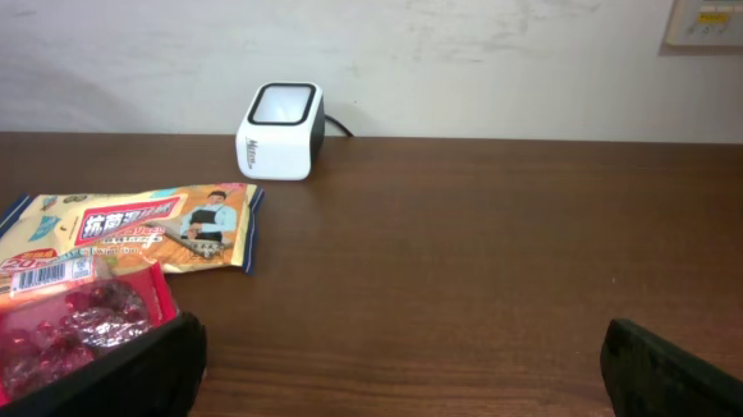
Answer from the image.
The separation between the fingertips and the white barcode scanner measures 16.9 inches.
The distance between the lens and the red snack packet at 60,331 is 9.9 inches.
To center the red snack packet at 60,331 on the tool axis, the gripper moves 8.3 inches to the left and 4.5 inches down.
